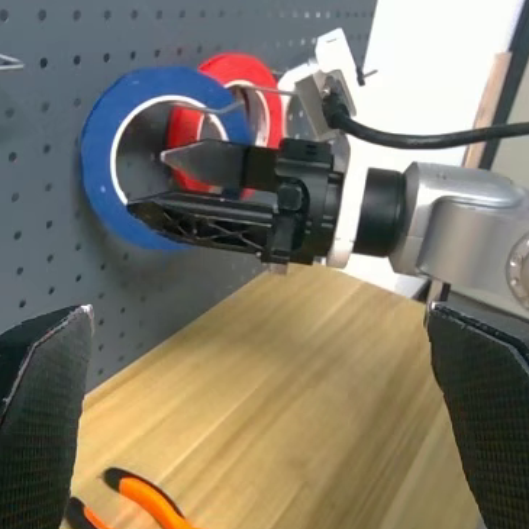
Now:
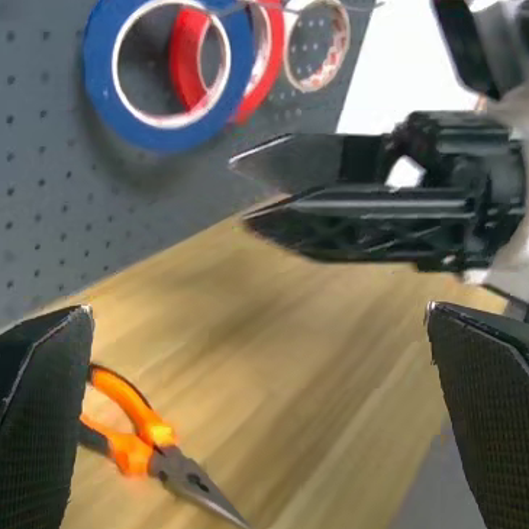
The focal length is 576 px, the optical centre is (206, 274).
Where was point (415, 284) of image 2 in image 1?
hidden
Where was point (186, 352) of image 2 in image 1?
[210, 444]
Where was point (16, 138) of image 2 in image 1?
[24, 251]
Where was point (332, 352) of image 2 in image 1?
[361, 427]
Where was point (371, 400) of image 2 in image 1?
[408, 478]
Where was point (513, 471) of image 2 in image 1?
on the gripper
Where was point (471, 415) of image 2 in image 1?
on the gripper
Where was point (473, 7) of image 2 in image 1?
moved
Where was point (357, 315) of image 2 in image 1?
[380, 381]
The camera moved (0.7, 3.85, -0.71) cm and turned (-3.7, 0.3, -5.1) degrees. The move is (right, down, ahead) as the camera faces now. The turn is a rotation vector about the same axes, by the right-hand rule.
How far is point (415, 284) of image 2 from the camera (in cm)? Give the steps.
In image 1: hidden, so can't triangulate
Depth by eye ≈ 58.0 cm
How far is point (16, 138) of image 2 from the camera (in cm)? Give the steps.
In image 1: (24, 251)
Lens distortion: small
With the camera's turn undone = (24, 251) rotated by (3.7, -0.3, 5.1) degrees = (24, 197)
Disparity in y = 197 − 138 = 59 px
Pixels from centre = 197 − 274 = -77 px
Depth = (focal length × move down − pixels from centre × move ahead) ÷ disparity = (576 × 3.85 − (-77) × (-0.71)) ÷ 59 = (2217.6 − 54.67) ÷ 59 = 2162.93 ÷ 59 = 36.7 cm
